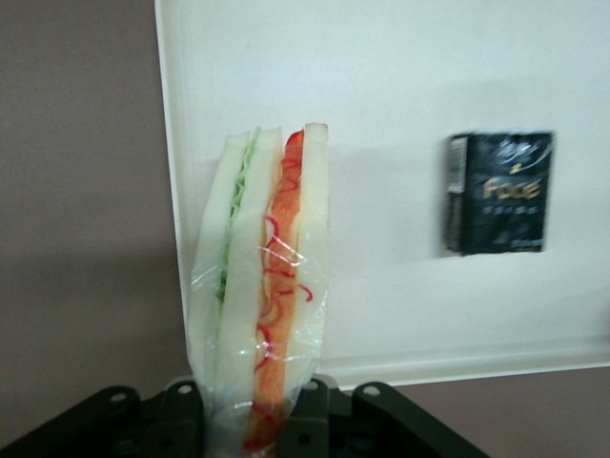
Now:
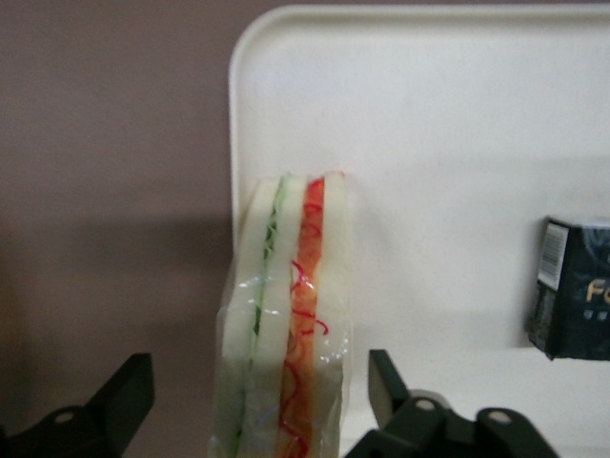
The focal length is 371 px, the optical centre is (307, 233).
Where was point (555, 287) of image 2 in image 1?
[460, 191]
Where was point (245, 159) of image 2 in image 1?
[175, 92]
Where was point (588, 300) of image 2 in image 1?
[486, 197]
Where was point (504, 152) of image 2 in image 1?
[410, 78]
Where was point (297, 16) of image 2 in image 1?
out of view
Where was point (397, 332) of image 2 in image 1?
[332, 252]
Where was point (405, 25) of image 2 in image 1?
out of view
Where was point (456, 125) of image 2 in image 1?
[366, 55]
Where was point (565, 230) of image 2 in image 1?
[464, 139]
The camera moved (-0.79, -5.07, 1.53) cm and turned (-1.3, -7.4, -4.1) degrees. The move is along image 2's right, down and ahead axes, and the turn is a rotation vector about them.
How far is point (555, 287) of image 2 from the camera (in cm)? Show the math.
Match in image 1: (460, 191)
Lens distortion: small
Corrected for the turn = (460, 191) rotated by (1.3, 7.4, 4.1) degrees = (523, 193)
Disparity in y = 193 - 287 = -94 px
Pixels from centre = 193 - 233 = -40 px
Depth = (focal length * move down - pixels from centre * move ahead) / disparity = (371 * (-5.07) - (-40) * 1.53) / (-94) = (-1880.97 - (-61.2)) / (-94) = -1819.77 / (-94) = 19.4 cm
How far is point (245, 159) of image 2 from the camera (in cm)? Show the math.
Match in image 1: (175, 92)
Lens distortion: small
Corrected for the turn = (175, 92) rotated by (1.3, 7.4, 4.1) degrees = (236, 80)
Disparity in y = 80 - 159 = -79 px
Pixels from centre = 80 - 233 = -153 px
Depth = (focal length * move down - pixels from centre * move ahead) / disparity = (371 * (-5.07) - (-153) * 1.53) / (-79) = (-1880.97 - (-234.09)) / (-79) = -1646.88 / (-79) = 20.8 cm
